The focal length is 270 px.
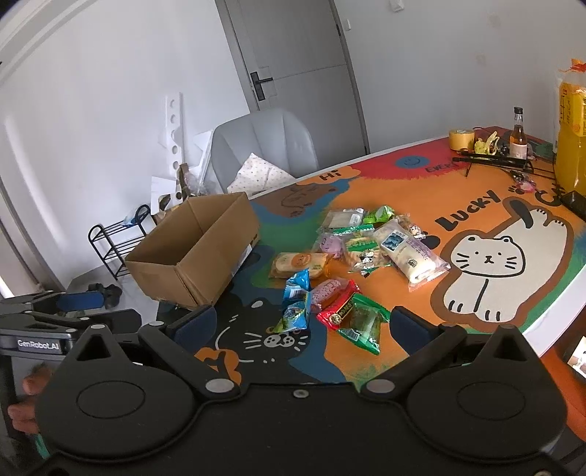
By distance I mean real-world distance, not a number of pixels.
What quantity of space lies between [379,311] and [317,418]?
25.9cm

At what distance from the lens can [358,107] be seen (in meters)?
2.06

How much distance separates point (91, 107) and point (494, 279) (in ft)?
8.26

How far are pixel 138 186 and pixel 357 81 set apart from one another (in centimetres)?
197.1

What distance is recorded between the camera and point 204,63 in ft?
5.32

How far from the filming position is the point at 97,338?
0.07 meters

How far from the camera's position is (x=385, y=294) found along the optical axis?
1.127ft

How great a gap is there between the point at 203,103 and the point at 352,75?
1.20m

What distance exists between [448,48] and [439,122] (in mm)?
431

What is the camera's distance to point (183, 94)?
1694 millimetres

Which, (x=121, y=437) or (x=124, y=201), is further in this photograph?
(x=124, y=201)

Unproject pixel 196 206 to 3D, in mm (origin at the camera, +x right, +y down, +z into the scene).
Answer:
(-220, -75, 543)

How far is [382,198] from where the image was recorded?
1.788ft

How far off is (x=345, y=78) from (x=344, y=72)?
2.31 inches

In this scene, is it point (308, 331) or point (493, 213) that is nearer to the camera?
point (308, 331)

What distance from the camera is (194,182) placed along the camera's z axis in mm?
1858

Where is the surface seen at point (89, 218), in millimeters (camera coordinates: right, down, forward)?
(-1902, -214, 1913)

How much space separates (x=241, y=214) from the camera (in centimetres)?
46.3

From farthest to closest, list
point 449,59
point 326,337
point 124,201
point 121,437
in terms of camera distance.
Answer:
1. point 124,201
2. point 449,59
3. point 326,337
4. point 121,437

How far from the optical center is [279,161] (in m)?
1.28

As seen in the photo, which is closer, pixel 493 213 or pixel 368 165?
pixel 493 213

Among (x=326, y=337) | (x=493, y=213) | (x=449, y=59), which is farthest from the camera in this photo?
(x=449, y=59)

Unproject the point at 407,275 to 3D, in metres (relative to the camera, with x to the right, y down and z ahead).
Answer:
(0.140, 0.044, 0.340)
